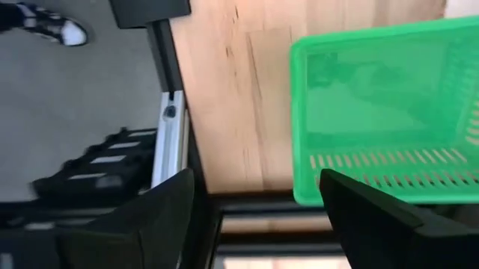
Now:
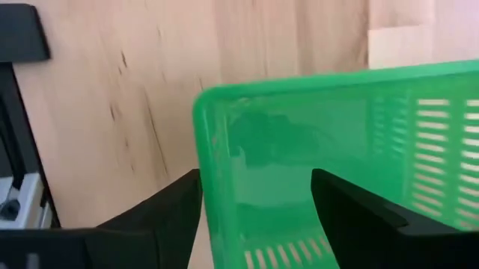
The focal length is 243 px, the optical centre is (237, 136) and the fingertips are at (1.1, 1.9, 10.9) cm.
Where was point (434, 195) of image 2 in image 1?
out of view
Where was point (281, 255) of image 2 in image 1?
[336, 161]
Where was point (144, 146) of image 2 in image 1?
[246, 74]
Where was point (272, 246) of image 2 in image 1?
[331, 154]
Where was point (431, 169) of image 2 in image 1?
out of view
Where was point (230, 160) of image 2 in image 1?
[306, 93]
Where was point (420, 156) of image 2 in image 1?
out of view
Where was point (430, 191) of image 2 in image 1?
out of view
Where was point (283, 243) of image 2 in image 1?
[339, 154]
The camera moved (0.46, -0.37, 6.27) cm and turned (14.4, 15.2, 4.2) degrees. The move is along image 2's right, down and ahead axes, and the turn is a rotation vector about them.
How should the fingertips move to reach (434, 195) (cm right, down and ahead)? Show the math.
Match in image 1: out of view, so can't triangulate
Depth by eye ~ 16.5 cm
Right of the camera ~ 13.6 cm
Down from the camera ~ 4.1 cm
From the fingertips = (right, down, depth) - fingertips = (13.6, 4.1, 16.5) - (1.1, 1.9, 10.9) = (12.5, 2.2, 5.6) cm
Between the fingers? no
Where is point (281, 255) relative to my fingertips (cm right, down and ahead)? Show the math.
Match in image 1: (336, 161)
Lens distortion: small
With the camera's turn undone = (336, 161) rotated by (-14.4, -15.2, -4.2) degrees = (273, 217)
Shift in y = 217 - 255 = -38 px
Pixels from centre = 217 - 136 = 81 px
Depth = (focal length * move down - pixels from centre * move ahead) / shift = (243 * (-0.37) - 81 * 6.27) / (-38) = (-89.91 - 507.87) / (-38) = -597.78 / (-38) = 15.7 cm
Right of the camera = (x - centre x) * depth / focal length = (281 - 237) * 15.7 / 243 = 2.8 cm
Down from the camera = (y - centre y) * depth / focal length = (255 - 136) * 15.7 / 243 = 7.7 cm
From the fingertips = (right, down, depth) - fingertips = (2.8, 7.7, 15.7) - (1.1, 1.9, 10.9) = (1.7, 5.8, 4.8) cm
Between the fingers? no
